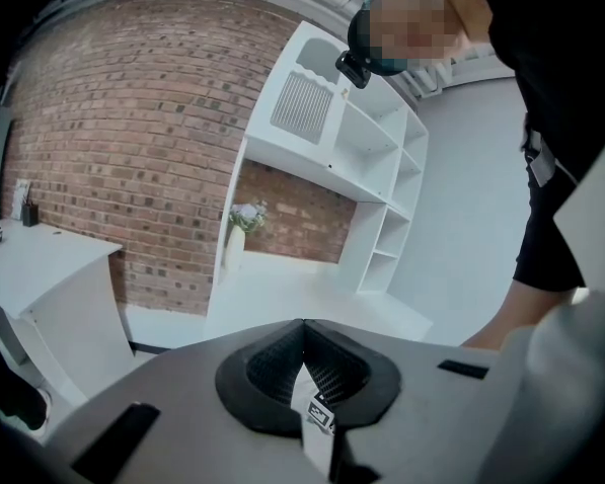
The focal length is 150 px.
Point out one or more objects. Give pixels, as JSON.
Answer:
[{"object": "brick wall", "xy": [129, 138]}]

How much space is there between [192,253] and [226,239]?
24.4 cm

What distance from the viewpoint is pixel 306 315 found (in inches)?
19.09

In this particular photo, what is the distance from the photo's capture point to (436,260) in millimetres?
763

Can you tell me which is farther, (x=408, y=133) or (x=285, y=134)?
(x=408, y=133)

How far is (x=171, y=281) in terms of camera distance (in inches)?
25.87

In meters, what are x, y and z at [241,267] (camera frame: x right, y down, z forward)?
(-0.291, 0.124, 0.699)

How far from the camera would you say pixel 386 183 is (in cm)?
71.1

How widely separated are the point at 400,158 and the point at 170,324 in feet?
5.24

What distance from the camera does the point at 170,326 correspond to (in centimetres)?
60.8

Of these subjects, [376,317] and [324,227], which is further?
[324,227]

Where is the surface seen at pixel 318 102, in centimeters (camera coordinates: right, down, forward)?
(5.8, -49.8, 43.4)

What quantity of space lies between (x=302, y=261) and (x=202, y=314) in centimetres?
68.7

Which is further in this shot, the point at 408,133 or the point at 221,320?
the point at 408,133

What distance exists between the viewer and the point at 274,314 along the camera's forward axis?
44.2 cm

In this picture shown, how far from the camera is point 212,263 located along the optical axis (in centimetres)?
73.1

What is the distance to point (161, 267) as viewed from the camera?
0.62m

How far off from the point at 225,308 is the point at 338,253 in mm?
817
